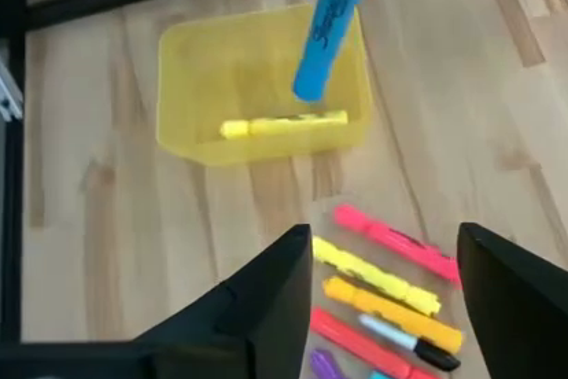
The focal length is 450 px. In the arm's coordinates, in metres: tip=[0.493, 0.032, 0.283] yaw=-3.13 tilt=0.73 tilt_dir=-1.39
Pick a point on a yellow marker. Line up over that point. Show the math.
Yellow marker: pixel (426, 327)
Where the gripper would land: (415, 312)
Error right in the image ≈ 0.008 m
Error up in the image ≈ -0.012 m
Image right, in the arm's axes = (cos(yaw), sin(yaw)) = (cos(-3.13), sin(-3.13)) = (-1.000, -0.012)
Image up, in the arm's axes = (-sin(yaw), cos(yaw)) = (0.012, -1.000)
Move = error right · image right + error up · image up = 0.008 · (-1.000, -0.012) + (-0.012) · (0.012, -1.000) = (-0.008, 0.012) m
Target = tip + move = (0.493, 0.032) + (-0.008, 0.012) = (0.485, 0.044) m
Distance to move = √((-0.008)² + 0.012²) = 0.014 m
Already lined up (within 0.02 m)? 0.014 < 0.02, so yes
